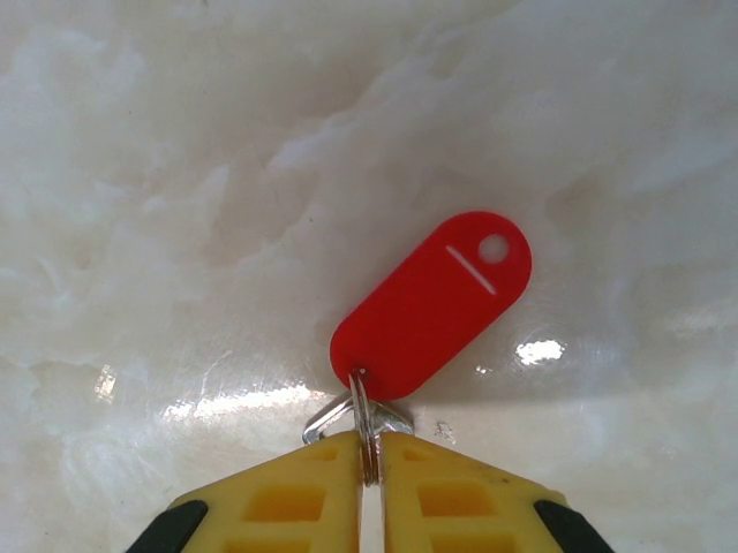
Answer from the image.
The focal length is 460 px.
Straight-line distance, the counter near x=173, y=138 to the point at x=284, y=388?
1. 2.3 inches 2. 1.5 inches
1
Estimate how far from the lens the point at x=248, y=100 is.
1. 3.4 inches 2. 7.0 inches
1
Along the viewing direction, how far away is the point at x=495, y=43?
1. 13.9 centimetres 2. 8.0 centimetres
2
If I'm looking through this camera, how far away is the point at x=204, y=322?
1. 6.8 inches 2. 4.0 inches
2
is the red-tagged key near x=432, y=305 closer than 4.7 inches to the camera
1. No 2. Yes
2
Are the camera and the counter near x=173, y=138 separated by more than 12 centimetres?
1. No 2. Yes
1
